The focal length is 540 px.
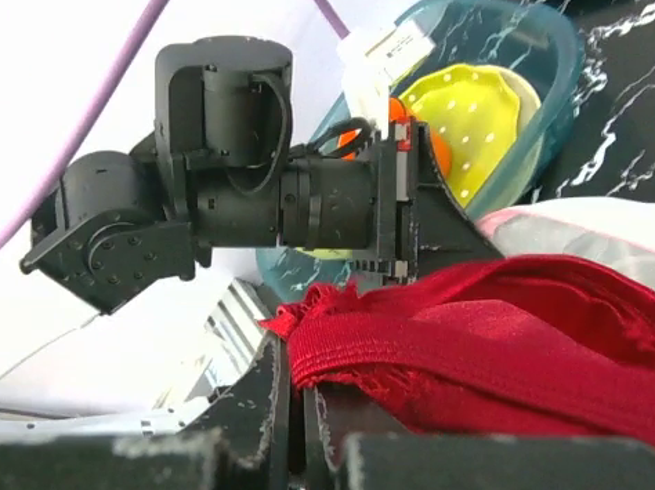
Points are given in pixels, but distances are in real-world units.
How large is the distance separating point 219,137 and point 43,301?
137 millimetres

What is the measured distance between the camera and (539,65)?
0.55 metres

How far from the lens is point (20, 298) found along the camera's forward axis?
0.29 metres

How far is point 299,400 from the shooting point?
0.311 feet

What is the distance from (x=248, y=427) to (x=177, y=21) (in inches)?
23.56

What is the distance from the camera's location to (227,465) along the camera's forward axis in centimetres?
3.8

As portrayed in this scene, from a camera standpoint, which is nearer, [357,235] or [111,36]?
[357,235]

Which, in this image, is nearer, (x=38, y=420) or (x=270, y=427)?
(x=270, y=427)

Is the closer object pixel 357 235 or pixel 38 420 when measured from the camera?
pixel 357 235

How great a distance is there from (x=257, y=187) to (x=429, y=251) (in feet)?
0.37

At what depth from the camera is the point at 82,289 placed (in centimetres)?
29.0

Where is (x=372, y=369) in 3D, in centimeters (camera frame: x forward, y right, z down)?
(10.5, 0.9, 2.4)

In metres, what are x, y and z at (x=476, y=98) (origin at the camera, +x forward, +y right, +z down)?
(0.566, 0.151, -0.149)

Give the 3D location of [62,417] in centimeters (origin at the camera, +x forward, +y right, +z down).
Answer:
(74.3, -37.9, 24.7)

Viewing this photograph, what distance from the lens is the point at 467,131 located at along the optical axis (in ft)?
1.84

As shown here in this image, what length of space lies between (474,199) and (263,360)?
367mm

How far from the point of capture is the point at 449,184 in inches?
21.67

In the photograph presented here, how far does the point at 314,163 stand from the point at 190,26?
1.214ft

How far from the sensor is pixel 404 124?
31.5cm

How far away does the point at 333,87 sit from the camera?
0.72 meters

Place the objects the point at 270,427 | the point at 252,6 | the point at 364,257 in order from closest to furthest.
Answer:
the point at 270,427 → the point at 364,257 → the point at 252,6

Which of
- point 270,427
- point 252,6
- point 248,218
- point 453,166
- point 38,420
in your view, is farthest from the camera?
point 38,420

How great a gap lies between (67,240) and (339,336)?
0.709 ft
